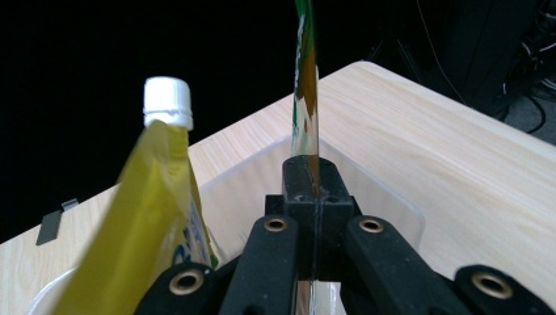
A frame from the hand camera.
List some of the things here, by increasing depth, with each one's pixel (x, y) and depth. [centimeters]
- yellow pouch with white cap: [154, 222]; 8.9 cm
- clear plastic bin: [232, 201]; 24.7 cm

